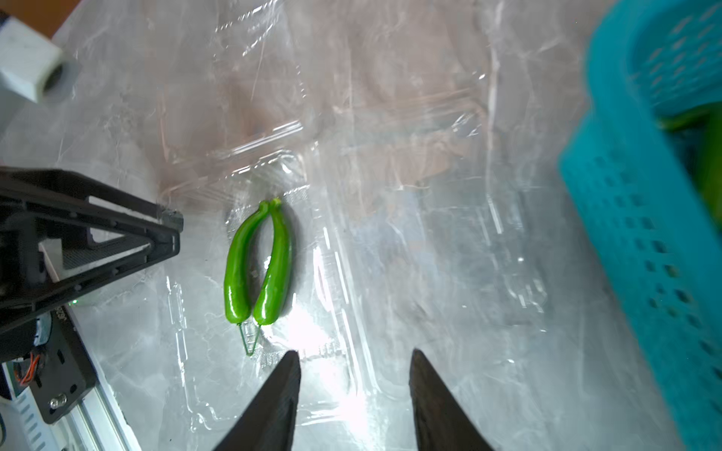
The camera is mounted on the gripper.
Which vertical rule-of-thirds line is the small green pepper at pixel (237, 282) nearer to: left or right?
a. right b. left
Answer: b.
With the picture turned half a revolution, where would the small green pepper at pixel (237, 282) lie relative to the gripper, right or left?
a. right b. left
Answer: a.
